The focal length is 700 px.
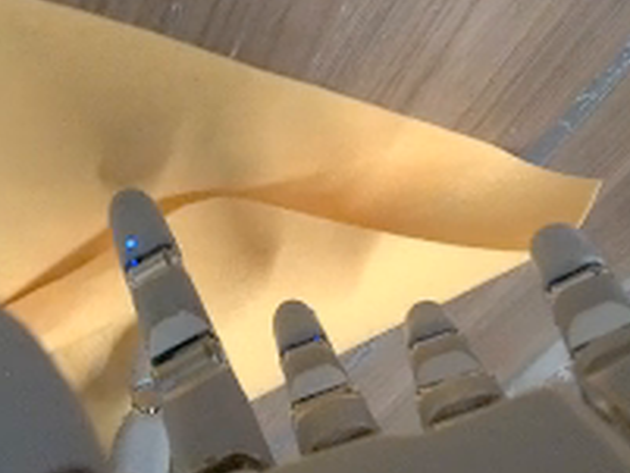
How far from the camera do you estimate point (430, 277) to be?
0.283 meters

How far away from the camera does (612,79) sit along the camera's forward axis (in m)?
0.323

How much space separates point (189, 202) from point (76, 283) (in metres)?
0.040

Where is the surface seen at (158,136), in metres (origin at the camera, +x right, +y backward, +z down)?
(-0.044, -0.186, -0.025)

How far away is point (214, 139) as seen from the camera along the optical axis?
0.200 m

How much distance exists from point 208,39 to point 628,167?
29.6 centimetres

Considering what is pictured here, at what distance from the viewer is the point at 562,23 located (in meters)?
0.269

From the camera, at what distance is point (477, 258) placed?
28.8cm

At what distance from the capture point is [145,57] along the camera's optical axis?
0.561 ft

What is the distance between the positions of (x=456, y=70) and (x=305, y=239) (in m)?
0.078

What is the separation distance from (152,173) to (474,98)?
13.8cm

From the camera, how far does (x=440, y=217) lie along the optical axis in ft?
0.905

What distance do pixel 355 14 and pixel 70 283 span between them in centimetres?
10.9

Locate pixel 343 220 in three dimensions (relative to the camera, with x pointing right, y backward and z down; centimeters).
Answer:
(0.8, -24.1, -0.5)

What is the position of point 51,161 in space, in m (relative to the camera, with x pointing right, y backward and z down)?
(-0.067, -0.169, -0.018)

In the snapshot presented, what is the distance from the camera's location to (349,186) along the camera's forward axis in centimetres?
24.8

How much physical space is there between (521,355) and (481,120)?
34.3 cm

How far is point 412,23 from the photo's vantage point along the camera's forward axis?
226mm
